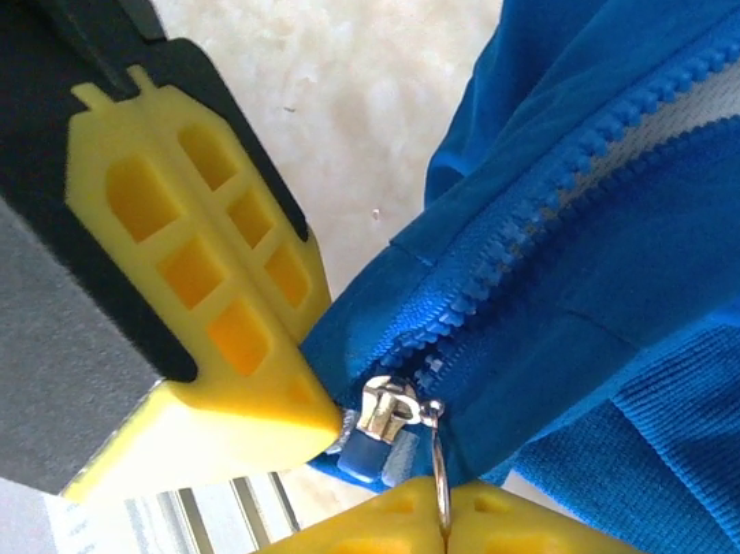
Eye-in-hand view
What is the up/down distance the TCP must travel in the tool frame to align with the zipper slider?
1.3 cm up
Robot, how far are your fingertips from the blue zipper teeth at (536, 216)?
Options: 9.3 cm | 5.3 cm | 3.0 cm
5.3 cm
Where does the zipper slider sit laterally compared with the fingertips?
0.9 cm left
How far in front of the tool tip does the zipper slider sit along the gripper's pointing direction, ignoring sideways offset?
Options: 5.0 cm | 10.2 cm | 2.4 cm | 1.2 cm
1.2 cm
